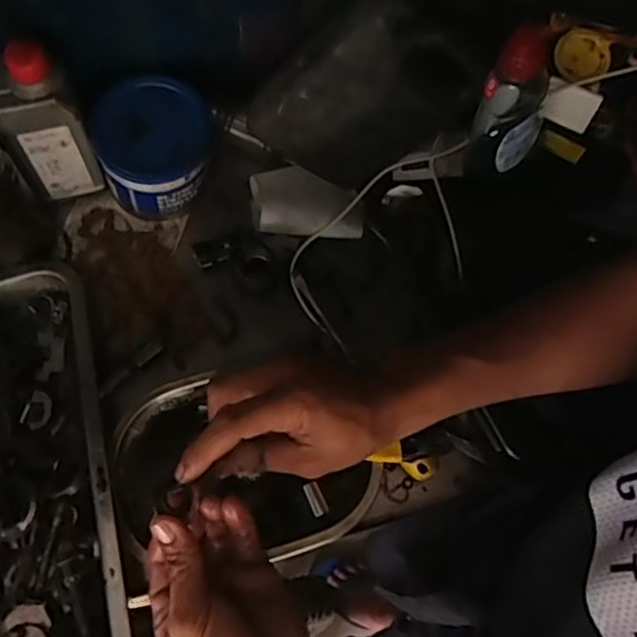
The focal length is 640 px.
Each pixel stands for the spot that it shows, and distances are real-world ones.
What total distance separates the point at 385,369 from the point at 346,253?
20.9 centimetres

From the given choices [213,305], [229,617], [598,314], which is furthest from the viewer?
[213,305]

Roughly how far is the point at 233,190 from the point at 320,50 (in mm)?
180

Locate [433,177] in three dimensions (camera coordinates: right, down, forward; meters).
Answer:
(0.106, -0.132, 0.598)

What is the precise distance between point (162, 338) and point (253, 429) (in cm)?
22.1

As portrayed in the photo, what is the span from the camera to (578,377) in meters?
0.450

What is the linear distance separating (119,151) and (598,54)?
1.460 ft

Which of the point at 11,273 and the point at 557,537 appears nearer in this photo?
the point at 557,537

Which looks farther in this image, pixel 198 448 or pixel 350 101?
pixel 350 101

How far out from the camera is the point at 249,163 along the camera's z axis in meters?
0.631

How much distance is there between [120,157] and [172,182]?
0.049m

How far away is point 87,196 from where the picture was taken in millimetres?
613

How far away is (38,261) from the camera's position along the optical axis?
55.3 centimetres

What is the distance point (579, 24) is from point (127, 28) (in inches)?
16.54

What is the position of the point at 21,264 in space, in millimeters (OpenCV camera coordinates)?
(-263, -48, 545)

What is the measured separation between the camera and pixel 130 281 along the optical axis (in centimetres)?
58.9

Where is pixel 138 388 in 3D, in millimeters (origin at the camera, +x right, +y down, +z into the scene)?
(-160, 61, 558)

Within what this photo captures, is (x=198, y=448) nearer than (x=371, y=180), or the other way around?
(x=198, y=448)

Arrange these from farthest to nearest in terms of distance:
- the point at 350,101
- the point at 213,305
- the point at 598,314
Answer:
the point at 213,305
the point at 350,101
the point at 598,314

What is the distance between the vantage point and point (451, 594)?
1.631ft

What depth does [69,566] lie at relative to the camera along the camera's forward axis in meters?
0.465

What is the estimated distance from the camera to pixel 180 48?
0.546 meters

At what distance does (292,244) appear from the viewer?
61.5cm
